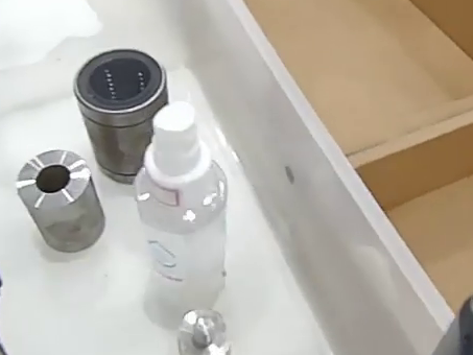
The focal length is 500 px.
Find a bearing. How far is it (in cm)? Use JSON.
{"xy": [125, 124], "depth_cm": 27.2}
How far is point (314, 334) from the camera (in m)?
0.27
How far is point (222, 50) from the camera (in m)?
0.31
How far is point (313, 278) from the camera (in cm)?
26.2
